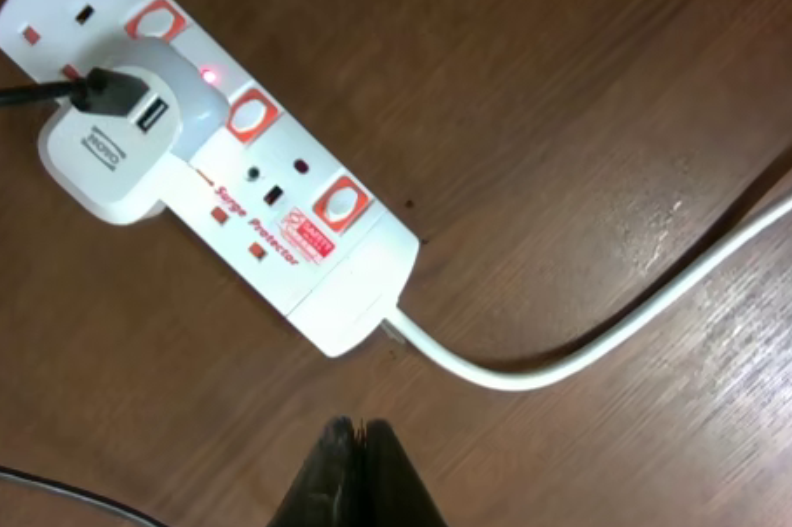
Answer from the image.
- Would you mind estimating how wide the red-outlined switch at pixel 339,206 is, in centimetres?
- Just about 2.1 cm.
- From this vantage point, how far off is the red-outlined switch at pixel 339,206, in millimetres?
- Depth: 246 mm.
